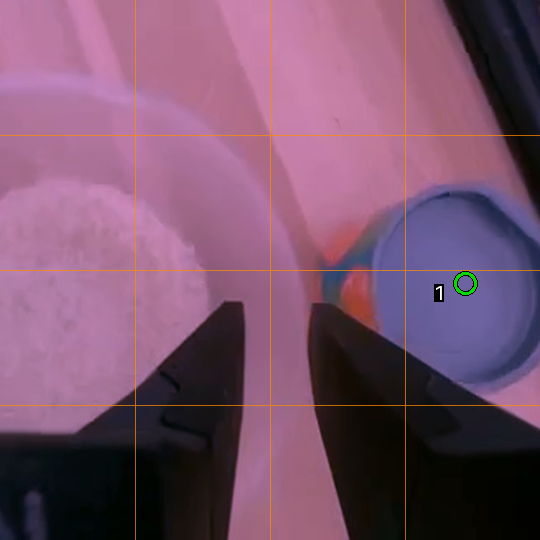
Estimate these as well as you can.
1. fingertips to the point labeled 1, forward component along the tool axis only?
5.7 centimeters
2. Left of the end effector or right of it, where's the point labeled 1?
right
